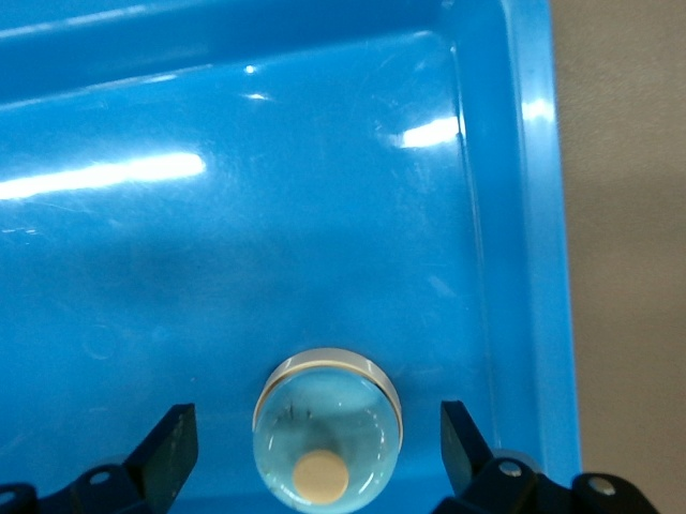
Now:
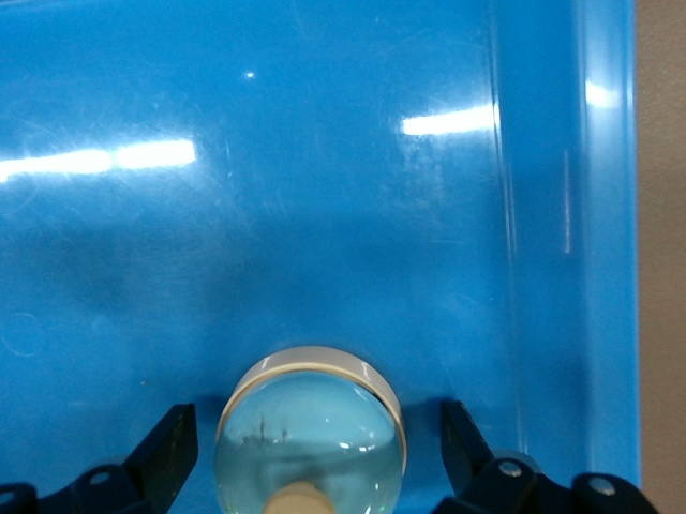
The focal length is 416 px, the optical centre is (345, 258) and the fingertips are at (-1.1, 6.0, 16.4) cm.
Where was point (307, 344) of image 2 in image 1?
[322, 345]
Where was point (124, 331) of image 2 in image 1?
[175, 336]
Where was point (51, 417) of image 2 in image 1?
[123, 410]
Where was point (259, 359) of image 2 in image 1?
[285, 358]
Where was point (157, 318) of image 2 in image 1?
[199, 323]
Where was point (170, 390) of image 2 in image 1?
[215, 385]
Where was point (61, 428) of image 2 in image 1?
[130, 419]
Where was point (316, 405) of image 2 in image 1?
[331, 393]
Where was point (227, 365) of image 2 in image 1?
[259, 363]
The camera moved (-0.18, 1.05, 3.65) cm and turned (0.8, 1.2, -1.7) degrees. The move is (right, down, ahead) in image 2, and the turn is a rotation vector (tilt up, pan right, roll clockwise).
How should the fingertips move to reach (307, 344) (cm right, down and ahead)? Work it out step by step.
In image 1: (322, 345)
Lens distortion: small
Corrected for the turn = (322, 345) rotated by (-0.8, -1.2, 1.7) degrees = (310, 350)
Disparity in y = 350 - 344 = 6 px, too small to triangulate
Depth by eye ≈ 14.5 cm
Right of the camera = (x - centre x) · depth / focal length = (307 - 345) · 14.5 / 416 = -1.3 cm
Down from the camera = (y - centre y) · depth / focal length = (344 - 258) · 14.5 / 416 = 3.0 cm
From the fingertips = (right, down, depth) - fingertips = (-1.3, 3.0, 14.5) - (-1.1, 6.0, 16.4) = (-0.2, -3.0, -1.9) cm
Between the fingers? no
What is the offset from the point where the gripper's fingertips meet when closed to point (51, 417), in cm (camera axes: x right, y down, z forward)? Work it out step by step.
In image 1: (123, 410)
Lens distortion: small
Corrected for the turn = (123, 410) rotated by (-0.8, -1.2, 1.7) degrees = (106, 412)
Disparity in x = 106 - 51 = 55 px
Pixels from centre = 106 - 345 = -239 px
Depth = (focal length · move right - pixels from centre · move ahead) / disparity = (416 · (-0.18) - (-239) · 3.65) / 55 = (-74.88 - (-872.35)) / 55 = 797.47 / 55 = 14.5 cm
Right of the camera ≈ -10.4 cm
Down from the camera ≈ 5.6 cm
From the fingertips = (right, down, depth) - fingertips = (-10.4, 5.6, 14.5) - (-1.1, 6.0, 16.4) = (-9.3, -0.4, -1.9) cm
Between the fingers? no
